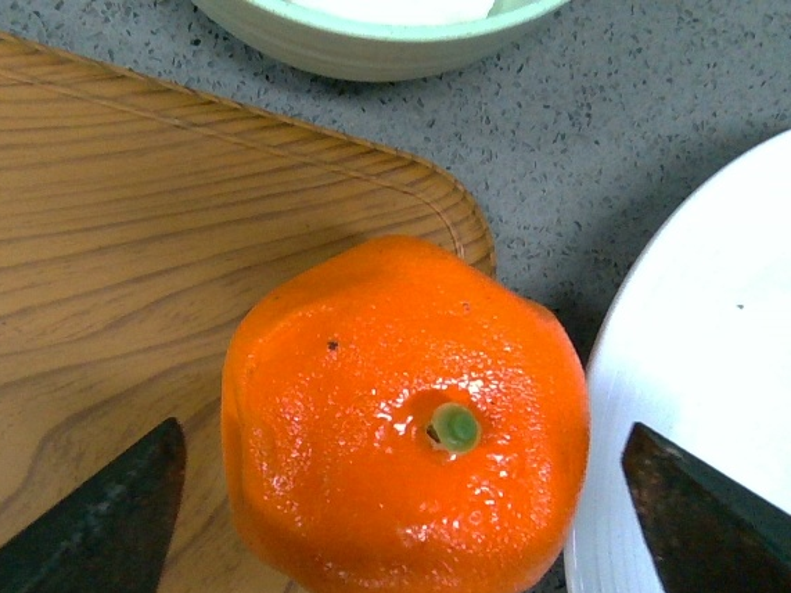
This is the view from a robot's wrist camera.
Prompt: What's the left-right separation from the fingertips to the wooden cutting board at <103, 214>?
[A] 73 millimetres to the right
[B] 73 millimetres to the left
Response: [B]

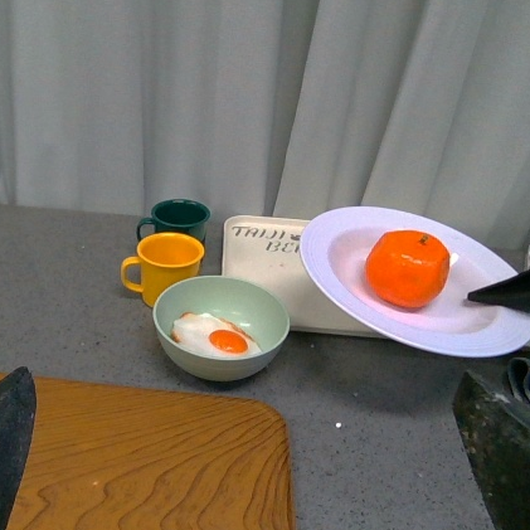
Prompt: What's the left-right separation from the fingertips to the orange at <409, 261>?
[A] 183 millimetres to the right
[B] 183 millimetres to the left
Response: [A]

